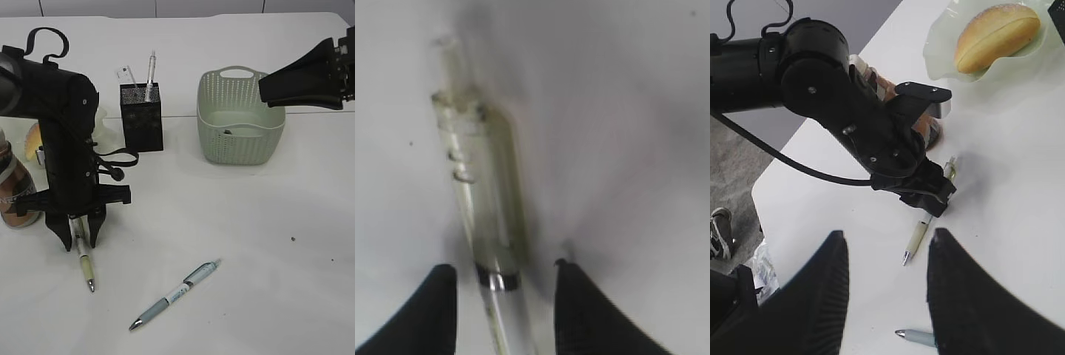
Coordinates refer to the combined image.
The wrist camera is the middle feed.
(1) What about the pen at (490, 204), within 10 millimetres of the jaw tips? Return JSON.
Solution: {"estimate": false}
